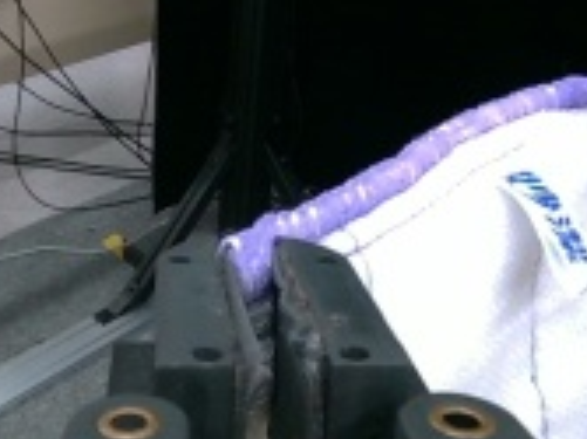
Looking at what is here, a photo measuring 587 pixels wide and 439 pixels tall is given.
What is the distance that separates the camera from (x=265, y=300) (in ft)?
0.347

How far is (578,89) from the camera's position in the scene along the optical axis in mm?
163

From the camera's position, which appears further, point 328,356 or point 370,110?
point 370,110

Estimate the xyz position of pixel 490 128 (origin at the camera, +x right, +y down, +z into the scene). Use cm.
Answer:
(3.8, -1.8, 15.9)

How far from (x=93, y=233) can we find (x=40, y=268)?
16.4cm

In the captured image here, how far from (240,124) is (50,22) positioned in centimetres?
51.5

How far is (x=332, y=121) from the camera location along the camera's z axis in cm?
139.3

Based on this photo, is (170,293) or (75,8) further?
(75,8)

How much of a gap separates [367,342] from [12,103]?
225.0 centimetres

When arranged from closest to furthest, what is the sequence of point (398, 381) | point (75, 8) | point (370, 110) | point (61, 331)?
point (398, 381) → point (370, 110) → point (61, 331) → point (75, 8)

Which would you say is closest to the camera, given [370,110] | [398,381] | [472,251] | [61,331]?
[398,381]

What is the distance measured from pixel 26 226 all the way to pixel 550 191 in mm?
1669

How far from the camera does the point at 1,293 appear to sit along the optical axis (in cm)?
149.7

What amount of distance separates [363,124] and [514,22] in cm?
32.8

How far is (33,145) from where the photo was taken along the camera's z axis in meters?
1.972

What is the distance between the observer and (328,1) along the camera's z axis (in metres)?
1.297

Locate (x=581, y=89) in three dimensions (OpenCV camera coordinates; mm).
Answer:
(57, -26, 163)

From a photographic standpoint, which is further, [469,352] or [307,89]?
[307,89]

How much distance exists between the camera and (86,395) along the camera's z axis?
4.319 feet

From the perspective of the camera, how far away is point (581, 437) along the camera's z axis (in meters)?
0.166

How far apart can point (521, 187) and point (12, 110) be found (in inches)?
84.71

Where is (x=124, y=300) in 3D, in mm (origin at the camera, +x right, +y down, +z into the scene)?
(-335, 160, 1471)

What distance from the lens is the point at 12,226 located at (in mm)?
1682
